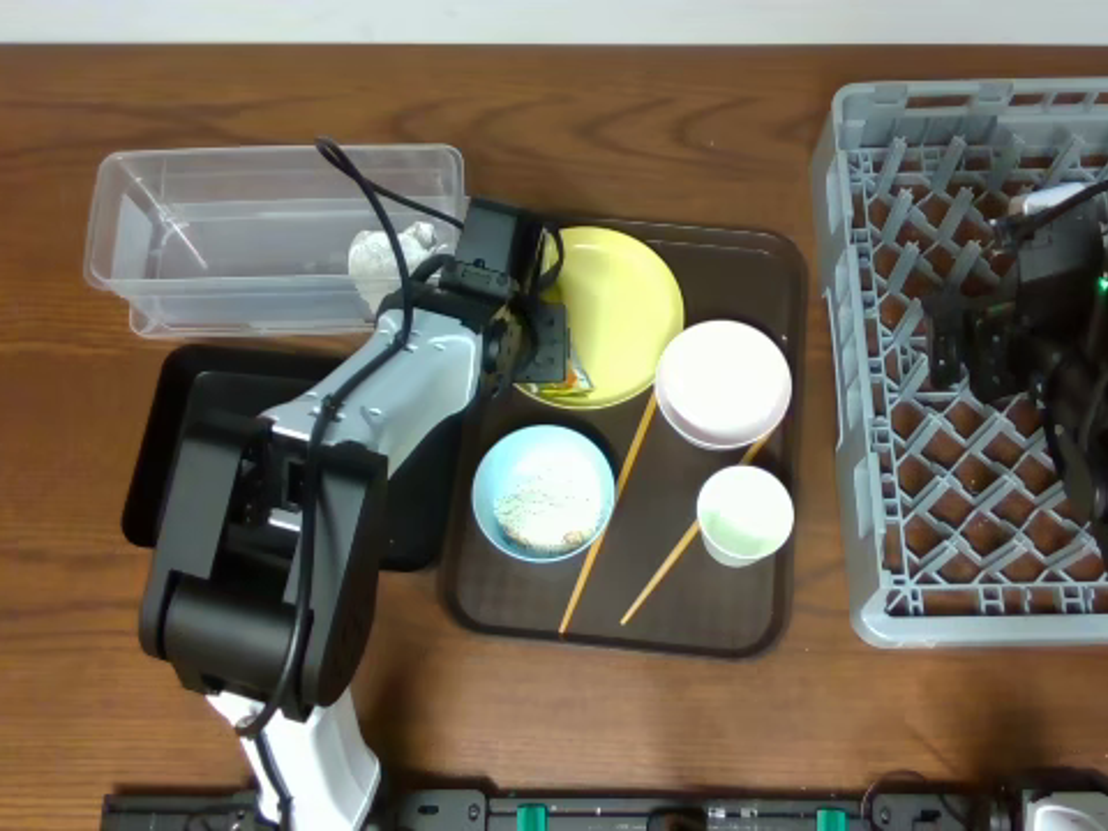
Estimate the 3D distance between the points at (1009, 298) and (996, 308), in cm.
1.3
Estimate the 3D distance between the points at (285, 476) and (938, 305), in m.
0.422
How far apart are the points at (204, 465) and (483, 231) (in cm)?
30.3
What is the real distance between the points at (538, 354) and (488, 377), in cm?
15.0
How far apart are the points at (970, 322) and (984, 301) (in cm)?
1.9
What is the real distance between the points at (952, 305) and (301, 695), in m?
0.458
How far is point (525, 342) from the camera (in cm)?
80.6
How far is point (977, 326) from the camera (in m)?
0.667
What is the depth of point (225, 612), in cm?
48.7
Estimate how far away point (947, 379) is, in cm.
72.0
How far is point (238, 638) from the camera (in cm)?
48.5
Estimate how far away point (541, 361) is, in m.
0.853
